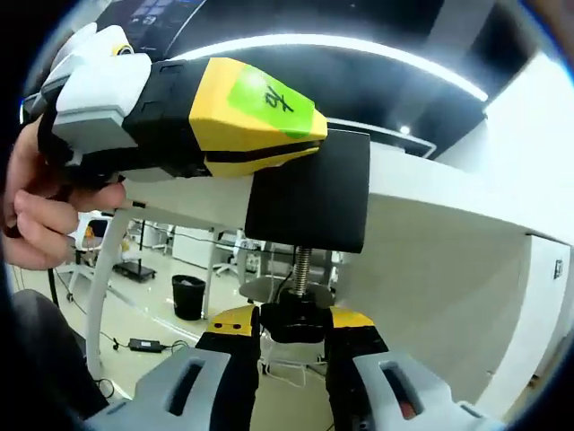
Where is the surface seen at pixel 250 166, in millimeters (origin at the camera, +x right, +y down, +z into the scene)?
(-19, -20, 75)

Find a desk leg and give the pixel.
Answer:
[103, 277]

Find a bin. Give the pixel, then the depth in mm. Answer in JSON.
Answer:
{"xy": [190, 296], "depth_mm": 1022}

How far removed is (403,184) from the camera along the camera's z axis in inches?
3.02

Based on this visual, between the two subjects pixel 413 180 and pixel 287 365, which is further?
pixel 287 365

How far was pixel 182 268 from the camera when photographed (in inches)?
83.56

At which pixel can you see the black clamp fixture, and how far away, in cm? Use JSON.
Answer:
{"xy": [309, 192], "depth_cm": 7.6}

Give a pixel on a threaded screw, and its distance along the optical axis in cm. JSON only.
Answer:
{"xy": [300, 268], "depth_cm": 9.5}

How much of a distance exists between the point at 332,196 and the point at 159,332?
1.245 metres

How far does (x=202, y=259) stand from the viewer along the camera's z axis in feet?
7.970

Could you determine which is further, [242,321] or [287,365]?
[287,365]

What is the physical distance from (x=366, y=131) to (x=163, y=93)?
3451mm

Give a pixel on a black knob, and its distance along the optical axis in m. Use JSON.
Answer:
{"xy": [294, 319], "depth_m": 0.086}

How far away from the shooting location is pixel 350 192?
74 mm

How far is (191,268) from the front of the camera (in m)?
2.254

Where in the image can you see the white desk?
[430, 242]

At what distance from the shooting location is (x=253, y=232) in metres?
0.077

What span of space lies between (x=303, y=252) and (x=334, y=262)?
3.712ft

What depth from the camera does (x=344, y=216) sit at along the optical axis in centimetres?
7.3

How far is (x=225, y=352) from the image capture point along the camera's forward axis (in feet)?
0.185

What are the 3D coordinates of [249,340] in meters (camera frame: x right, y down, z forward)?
(-0.020, 0.053, 0.067)

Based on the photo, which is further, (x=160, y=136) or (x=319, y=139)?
(x=319, y=139)
